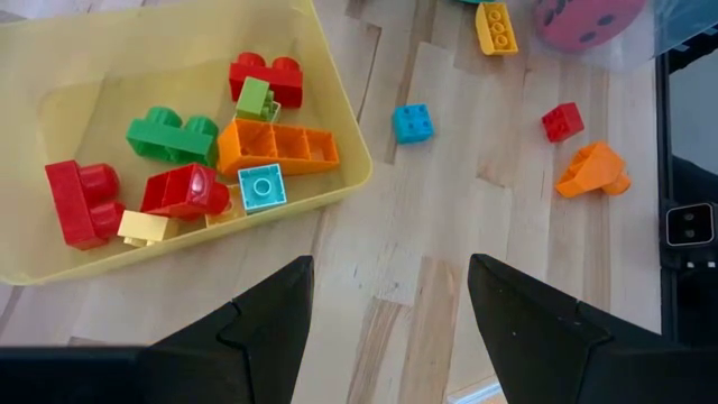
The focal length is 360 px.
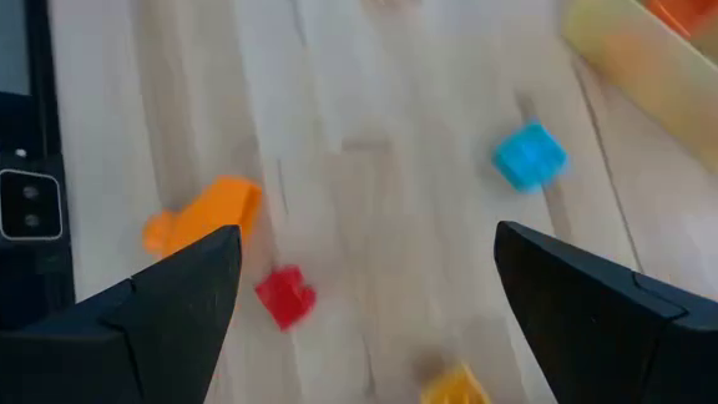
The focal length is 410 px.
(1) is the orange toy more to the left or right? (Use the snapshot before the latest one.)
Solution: Right.
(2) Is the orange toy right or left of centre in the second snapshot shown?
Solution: Left.
